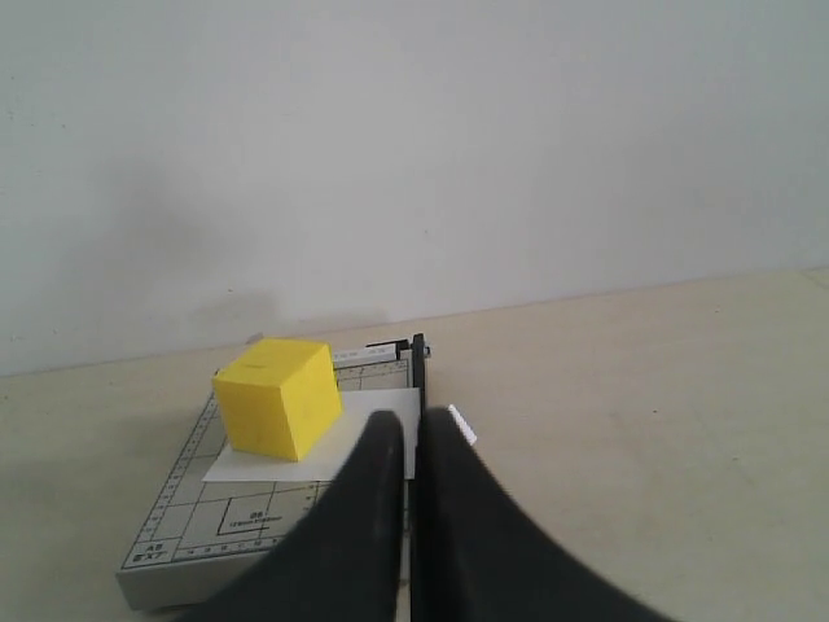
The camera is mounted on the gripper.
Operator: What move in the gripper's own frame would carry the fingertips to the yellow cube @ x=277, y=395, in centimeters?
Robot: left: 9 cm, down: 15 cm and forward: 27 cm
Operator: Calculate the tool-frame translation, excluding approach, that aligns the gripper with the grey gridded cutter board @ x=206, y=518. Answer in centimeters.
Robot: left: 13 cm and down: 21 cm
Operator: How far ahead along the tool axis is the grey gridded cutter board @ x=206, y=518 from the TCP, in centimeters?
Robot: 23 cm
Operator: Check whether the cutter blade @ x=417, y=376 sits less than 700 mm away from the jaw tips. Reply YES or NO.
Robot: YES
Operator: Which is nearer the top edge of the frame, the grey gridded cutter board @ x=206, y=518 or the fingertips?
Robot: the fingertips
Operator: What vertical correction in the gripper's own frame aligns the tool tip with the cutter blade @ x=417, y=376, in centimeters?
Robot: down: 18 cm
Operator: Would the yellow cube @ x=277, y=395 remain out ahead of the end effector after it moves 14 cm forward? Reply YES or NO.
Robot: YES
